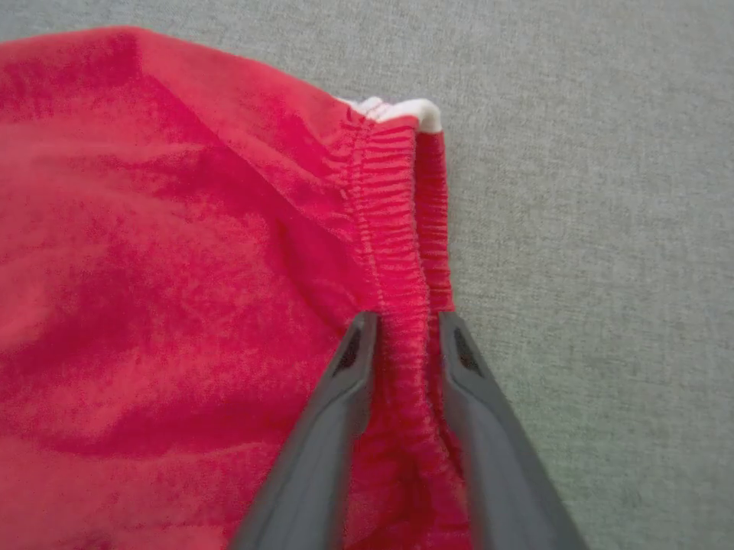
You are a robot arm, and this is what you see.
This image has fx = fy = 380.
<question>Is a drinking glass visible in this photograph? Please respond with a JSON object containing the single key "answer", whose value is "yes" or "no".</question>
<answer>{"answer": "no"}</answer>
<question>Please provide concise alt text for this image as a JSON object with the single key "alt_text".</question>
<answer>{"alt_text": "Two grey gripper fingers positioned at the gathered edge of a red fabric item on a grey surface."}</answer>
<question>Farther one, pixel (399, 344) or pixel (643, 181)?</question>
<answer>pixel (643, 181)</answer>
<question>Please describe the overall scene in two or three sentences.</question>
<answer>A red fabric item with a ribbed, gathered edge lies on a plain grey surface, covering much of the left side of the view. A small area of white material shows at the upper end of the gathered edge. Two blurred grey gripper fingers extend from the bottom of the image towards that edge.</answer>
